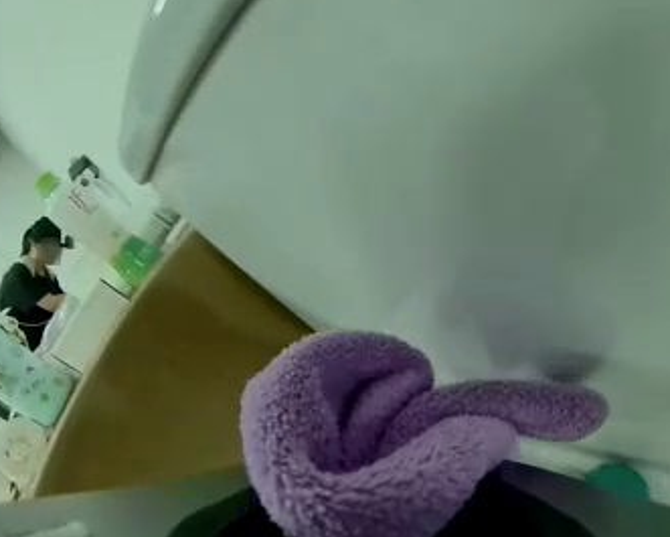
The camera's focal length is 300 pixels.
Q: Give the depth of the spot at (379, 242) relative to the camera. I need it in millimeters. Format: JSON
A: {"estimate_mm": 93}
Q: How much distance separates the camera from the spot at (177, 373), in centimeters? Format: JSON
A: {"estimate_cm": 23.2}
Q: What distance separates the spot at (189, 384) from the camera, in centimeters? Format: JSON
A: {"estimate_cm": 23.8}
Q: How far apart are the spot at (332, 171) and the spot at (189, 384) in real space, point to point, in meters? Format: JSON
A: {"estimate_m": 0.234}
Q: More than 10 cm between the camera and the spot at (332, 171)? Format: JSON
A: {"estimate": false}
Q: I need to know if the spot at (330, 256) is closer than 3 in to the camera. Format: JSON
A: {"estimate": false}
